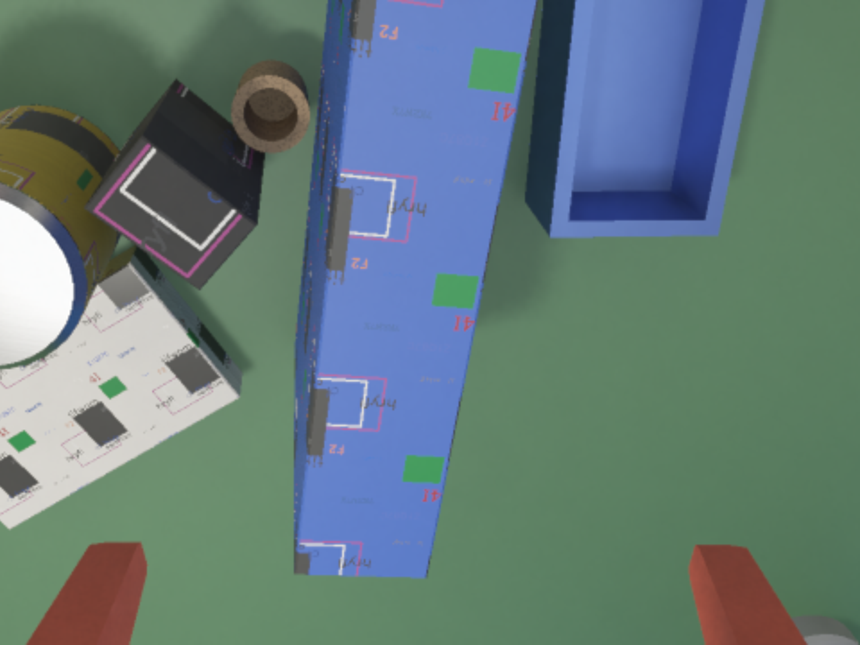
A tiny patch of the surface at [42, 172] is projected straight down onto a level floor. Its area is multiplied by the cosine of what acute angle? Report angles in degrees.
90
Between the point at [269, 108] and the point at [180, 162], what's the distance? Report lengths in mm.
97
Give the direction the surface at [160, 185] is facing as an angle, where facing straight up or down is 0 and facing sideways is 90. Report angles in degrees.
0
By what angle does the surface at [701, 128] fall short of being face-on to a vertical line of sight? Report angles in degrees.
90
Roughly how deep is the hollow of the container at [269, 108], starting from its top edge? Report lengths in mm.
33
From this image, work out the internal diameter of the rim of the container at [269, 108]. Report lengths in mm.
22
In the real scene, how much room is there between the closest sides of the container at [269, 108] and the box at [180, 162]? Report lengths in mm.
6
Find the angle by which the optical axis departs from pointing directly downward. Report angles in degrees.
28
